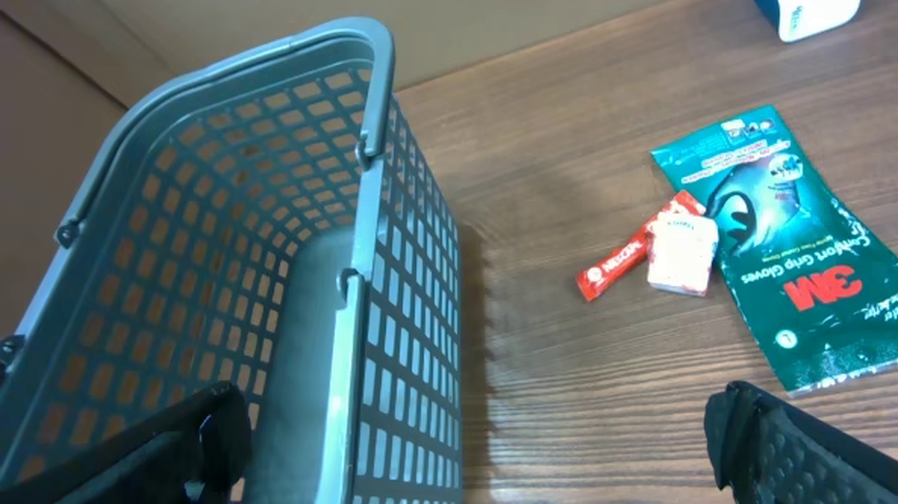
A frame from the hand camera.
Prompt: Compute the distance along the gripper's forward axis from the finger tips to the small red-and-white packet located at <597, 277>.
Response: approx. 37.1 cm

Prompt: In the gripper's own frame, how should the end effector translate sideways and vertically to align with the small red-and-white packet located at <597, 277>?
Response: right by 11.6 cm and down by 19.5 cm

